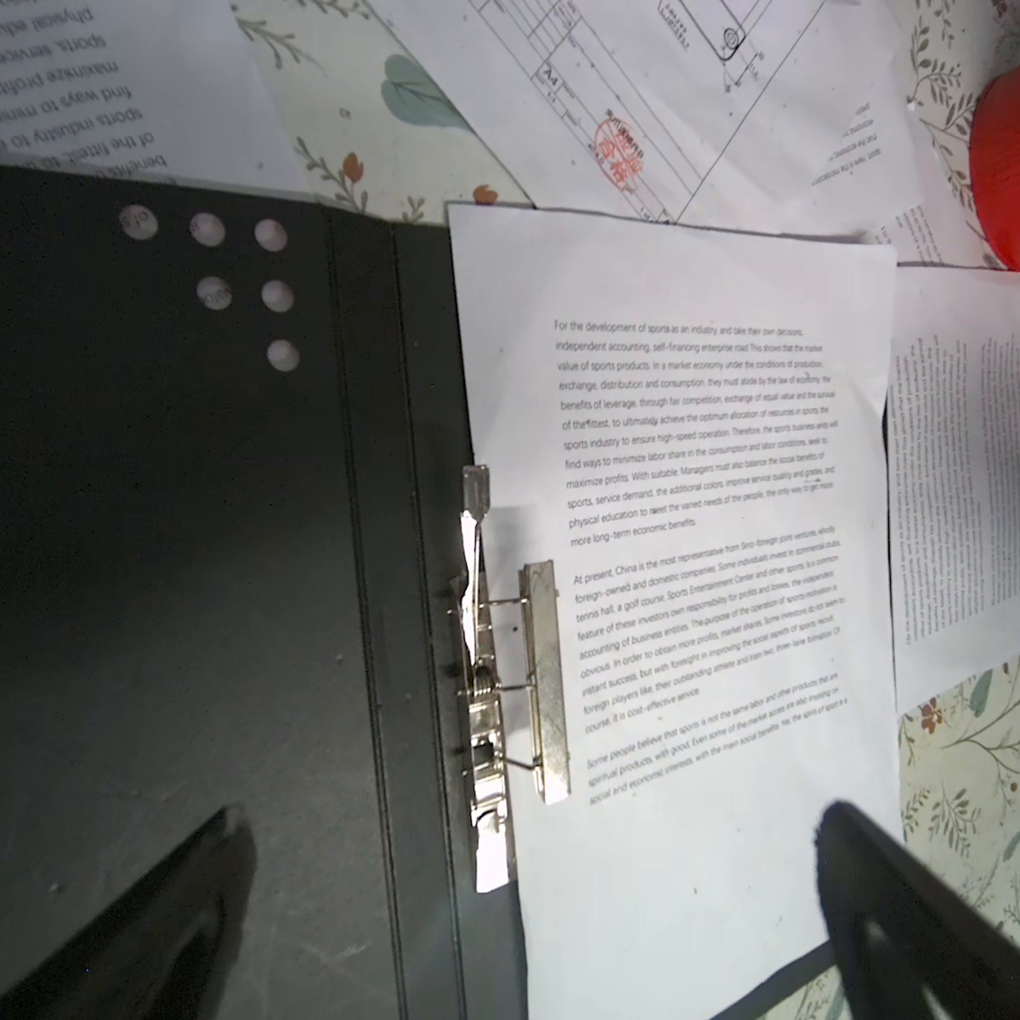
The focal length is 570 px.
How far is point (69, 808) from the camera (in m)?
0.138
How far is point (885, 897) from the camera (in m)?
0.076
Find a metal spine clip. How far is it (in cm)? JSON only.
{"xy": [484, 692], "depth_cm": 18.4}
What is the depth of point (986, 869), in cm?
33.7
